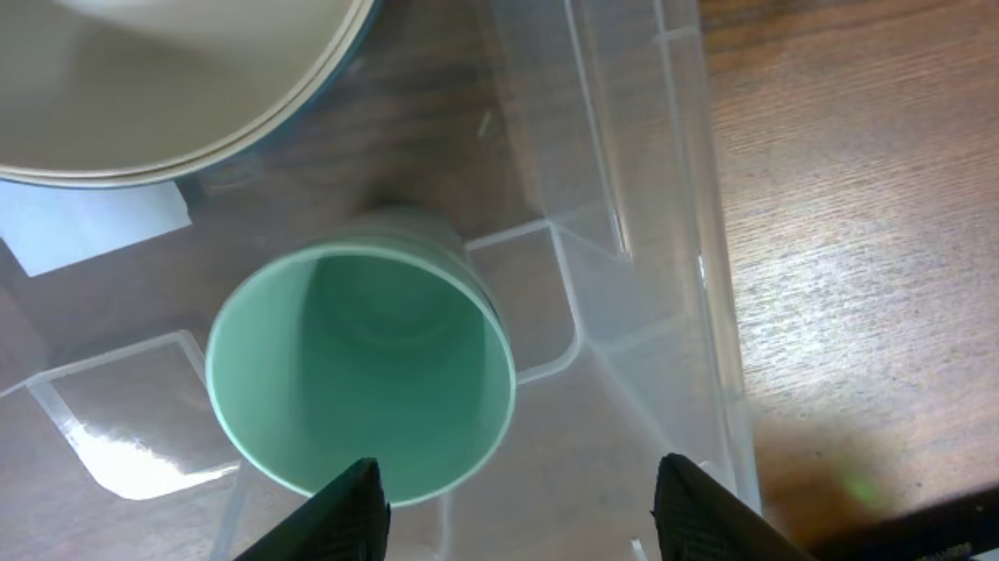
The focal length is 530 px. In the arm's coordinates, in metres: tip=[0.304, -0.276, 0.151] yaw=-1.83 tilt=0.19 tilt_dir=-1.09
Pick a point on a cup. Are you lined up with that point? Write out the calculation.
Cup: at (378, 281)
Going straight down, the gripper lands at: (476, 257)
Error right in the image: about -0.045 m
Error up in the image: about -0.008 m
Image right, in the arm's axes = (cos(yaw), sin(yaw)) = (cos(-1.83), sin(-1.83)) = (-0.256, -0.967)
Image up, in the arm's axes = (-sin(yaw), cos(yaw)) = (0.967, -0.256)
Move = error right * image right + error up * image up = -0.045 * (-0.256, -0.967) + (-0.008) * (0.967, -0.256) = (0.004, 0.046) m
Goal = tip + move = (0.304, -0.276) + (0.004, 0.046) = (0.308, -0.230) m
Length of the move = sqrt(0.004^2 + 0.046^2) = 0.046 m
Lined up (within 0.02 m)? 0.046 >= 0.02, so no
